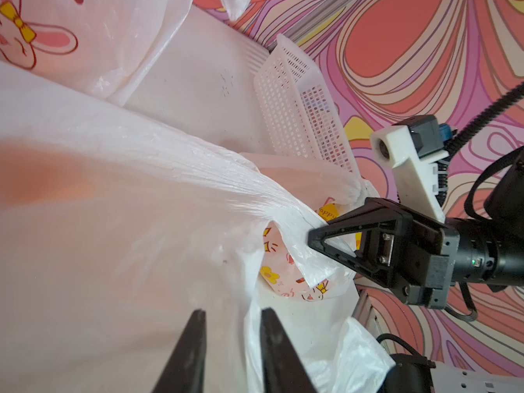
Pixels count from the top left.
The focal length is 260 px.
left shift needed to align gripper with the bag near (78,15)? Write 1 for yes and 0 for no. 1
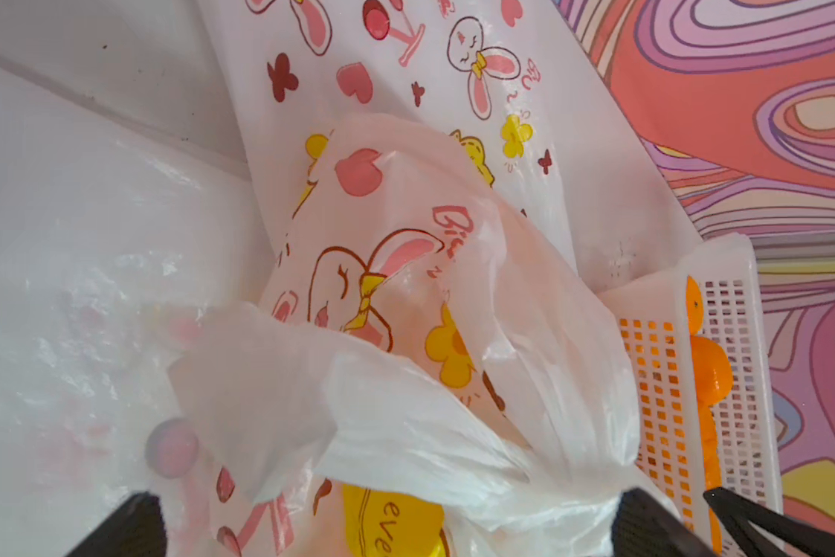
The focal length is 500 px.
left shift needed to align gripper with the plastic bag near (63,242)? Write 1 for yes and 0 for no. 1
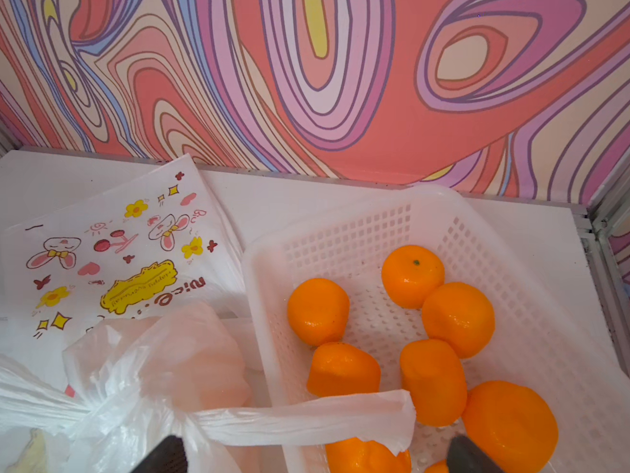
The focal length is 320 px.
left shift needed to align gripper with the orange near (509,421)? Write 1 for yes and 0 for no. 0
